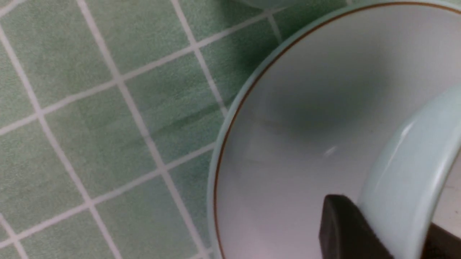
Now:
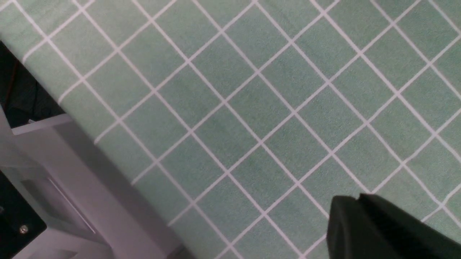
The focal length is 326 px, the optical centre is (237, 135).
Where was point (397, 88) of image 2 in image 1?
out of view
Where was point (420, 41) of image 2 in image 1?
out of view
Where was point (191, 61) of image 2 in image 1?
out of view
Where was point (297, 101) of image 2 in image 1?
out of view
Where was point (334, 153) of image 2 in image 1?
out of view
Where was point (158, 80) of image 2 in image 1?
out of view
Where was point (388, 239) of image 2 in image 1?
on the gripper
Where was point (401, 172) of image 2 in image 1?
out of view
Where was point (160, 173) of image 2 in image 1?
out of view
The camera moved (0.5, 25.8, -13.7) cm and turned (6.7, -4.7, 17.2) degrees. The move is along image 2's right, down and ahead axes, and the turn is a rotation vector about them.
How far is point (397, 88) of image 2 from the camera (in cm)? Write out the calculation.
Match in image 1: out of view, so can't triangulate
Depth ≈ 29.0 cm
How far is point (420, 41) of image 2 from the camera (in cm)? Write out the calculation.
Match in image 1: out of view, so can't triangulate
Depth ≈ 29.2 cm
